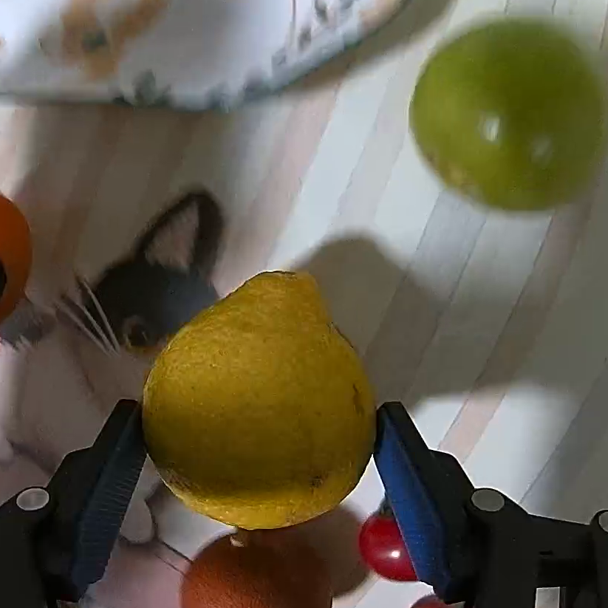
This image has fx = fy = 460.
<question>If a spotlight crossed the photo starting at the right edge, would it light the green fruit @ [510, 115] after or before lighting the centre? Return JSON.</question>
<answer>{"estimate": "before"}</answer>
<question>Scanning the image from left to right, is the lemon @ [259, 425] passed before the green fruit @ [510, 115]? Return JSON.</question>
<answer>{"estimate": "yes"}</answer>
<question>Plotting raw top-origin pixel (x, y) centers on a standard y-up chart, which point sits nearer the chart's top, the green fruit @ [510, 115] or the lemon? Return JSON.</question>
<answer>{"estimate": "the lemon"}</answer>
